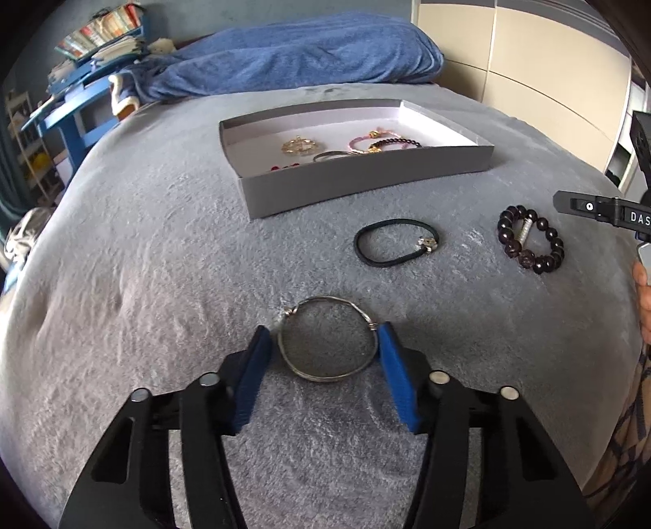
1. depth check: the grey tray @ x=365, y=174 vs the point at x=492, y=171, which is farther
the point at x=492, y=171
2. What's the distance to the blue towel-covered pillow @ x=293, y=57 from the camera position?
around 683 mm
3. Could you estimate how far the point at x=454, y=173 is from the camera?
around 229 mm
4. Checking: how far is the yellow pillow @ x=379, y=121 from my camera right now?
not in the image
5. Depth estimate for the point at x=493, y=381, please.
around 95 mm
